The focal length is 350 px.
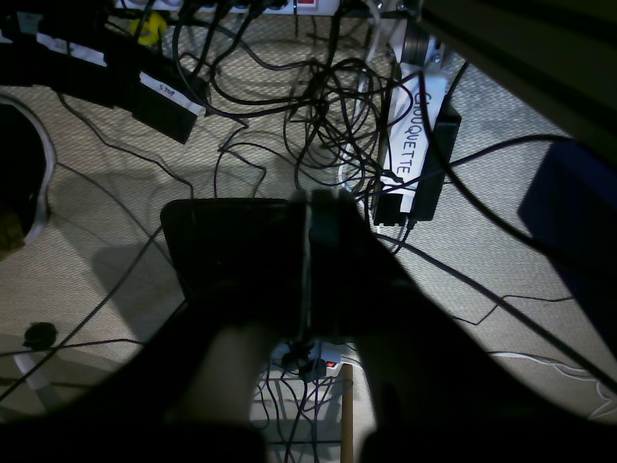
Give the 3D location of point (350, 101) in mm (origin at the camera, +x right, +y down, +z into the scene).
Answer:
(73, -221, 595)

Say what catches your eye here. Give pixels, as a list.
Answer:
- labelled power strip (409,145)

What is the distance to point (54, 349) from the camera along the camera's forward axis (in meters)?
1.081

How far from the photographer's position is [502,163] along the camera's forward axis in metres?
0.667

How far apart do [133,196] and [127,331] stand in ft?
1.538

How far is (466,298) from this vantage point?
87.1cm

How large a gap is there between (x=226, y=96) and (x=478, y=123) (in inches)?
17.92

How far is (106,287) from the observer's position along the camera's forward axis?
92.0 cm

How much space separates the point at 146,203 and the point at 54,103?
0.237 meters

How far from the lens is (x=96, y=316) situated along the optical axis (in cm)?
98.5

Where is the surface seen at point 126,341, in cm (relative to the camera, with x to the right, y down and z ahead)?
(-53.4, 32.6, 104.4)

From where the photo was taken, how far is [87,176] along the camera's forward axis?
0.739 metres

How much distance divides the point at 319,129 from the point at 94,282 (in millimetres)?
711

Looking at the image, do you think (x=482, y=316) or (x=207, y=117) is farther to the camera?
(x=482, y=316)

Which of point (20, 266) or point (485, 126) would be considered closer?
point (485, 126)

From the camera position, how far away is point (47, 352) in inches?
43.01

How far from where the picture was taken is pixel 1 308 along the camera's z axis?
0.993 metres
